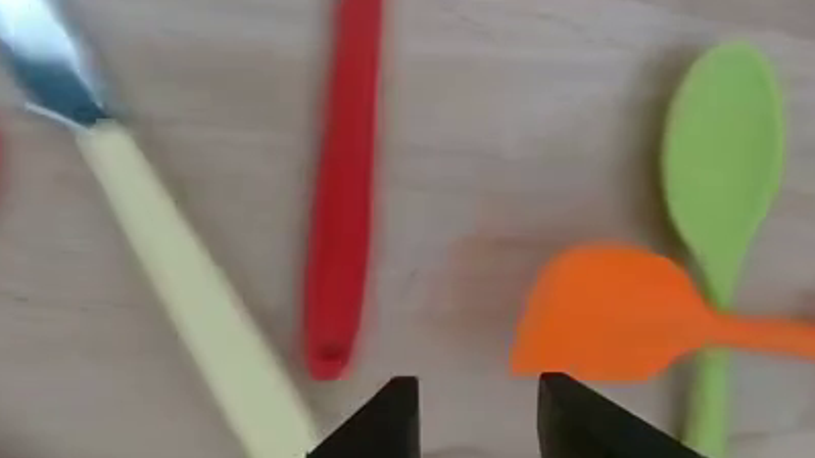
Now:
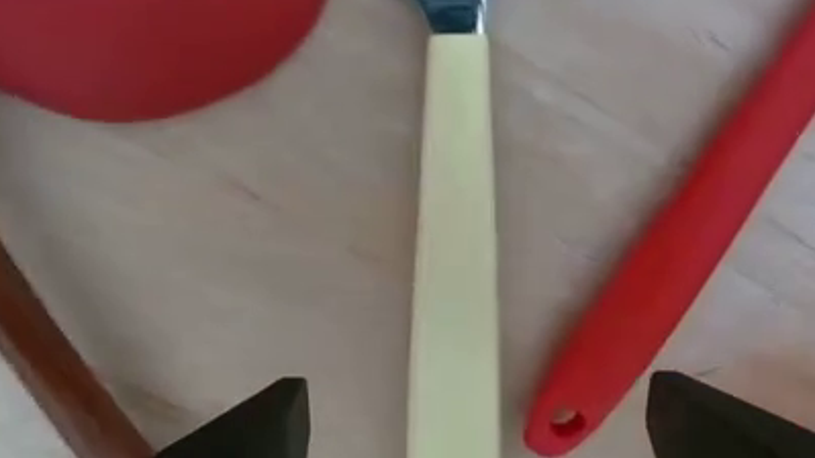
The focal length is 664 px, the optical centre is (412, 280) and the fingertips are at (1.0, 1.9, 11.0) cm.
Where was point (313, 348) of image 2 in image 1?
[126, 383]
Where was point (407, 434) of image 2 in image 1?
[222, 410]
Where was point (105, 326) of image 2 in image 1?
out of view
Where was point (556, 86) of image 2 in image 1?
[191, 126]
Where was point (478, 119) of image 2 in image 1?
[144, 176]
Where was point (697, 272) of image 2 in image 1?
[362, 208]
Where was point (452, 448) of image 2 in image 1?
[255, 405]
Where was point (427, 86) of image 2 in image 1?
[95, 173]
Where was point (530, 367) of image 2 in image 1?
[292, 317]
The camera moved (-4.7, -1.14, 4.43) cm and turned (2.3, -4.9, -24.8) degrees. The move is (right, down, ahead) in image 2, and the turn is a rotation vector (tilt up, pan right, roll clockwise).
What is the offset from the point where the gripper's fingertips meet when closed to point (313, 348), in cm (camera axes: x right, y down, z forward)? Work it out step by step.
Match in image 1: (126, 383)
Lens distortion: small
Without the rotation = (126, 383) rotated by (-2.3, 4.9, 24.8) degrees = (167, 292)
Parallax in x = 167 − 313 = -146 px
Pixels from centre = 167 − 412 = -245 px
Depth = (focal length × move right − pixels from centre × move ahead) ÷ parallax = (664 × (-4.7) − (-245) × 4.43) ÷ (-146) = (-3120.8 − (-1085.35)) ÷ (-146) = -2035.45 ÷ (-146) = 13.9 cm
Right of the camera = (x − centre x) × depth ÷ focal length = (313 − 412) × 13.9 ÷ 664 = -2.1 cm
Down from the camera = (y − centre y) × depth ÷ focal length = (348 − 280) × 13.9 ÷ 664 = 1.4 cm
Offset = (right, down, depth) − fingertips = (-2.1, 1.4, 13.9) − (1.0, 1.9, 11.0) = (-3.1, -0.5, 2.9) cm
Would the fingertips close on that exact spot? no
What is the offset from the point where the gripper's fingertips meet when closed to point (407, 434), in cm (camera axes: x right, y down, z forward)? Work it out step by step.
Match in image 1: (222, 410)
Lens distortion: small
Without the rotation = (222, 410) rotated by (-2.3, 4.9, 24.8) degrees = (238, 355)
Parallax in x = 238 − 407 = -169 px
Pixels from centre = 238 − 412 = -174 px
Depth = (focal length × move right − pixels from centre × move ahead) ÷ parallax = (664 × (-4.7) − (-174) × 4.43) ÷ (-169) = (-3120.8 − (-770.82)) ÷ (-169) = -2349.98 ÷ (-169) = 13.9 cm
Right of the camera = (x − centre x) × depth ÷ focal length = (407 − 412) × 13.9 ÷ 664 = -0.1 cm
Down from the camera = (y − centre y) × depth ÷ focal length = (434 − 280) × 13.9 ÷ 664 = 3.2 cm
Offset = (right, down, depth) − fingertips = (-0.1, 3.2, 13.9) − (1.0, 1.9, 11.0) = (-1.1, 1.3, 2.9) cm
Would the fingertips close on that exact spot? no
